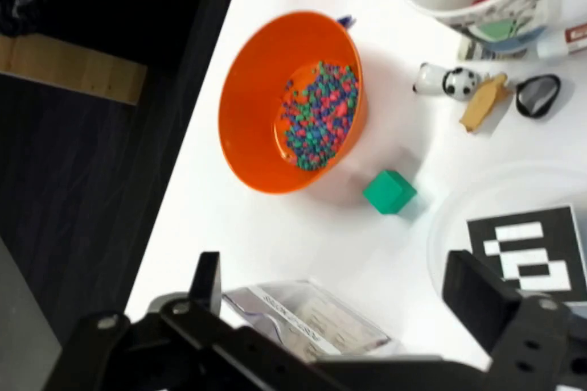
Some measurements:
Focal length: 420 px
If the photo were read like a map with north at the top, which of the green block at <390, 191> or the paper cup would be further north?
the paper cup
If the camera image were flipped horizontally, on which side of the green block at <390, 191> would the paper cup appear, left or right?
left
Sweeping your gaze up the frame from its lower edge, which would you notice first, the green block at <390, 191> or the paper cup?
the green block
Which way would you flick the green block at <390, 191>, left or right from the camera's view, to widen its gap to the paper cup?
left
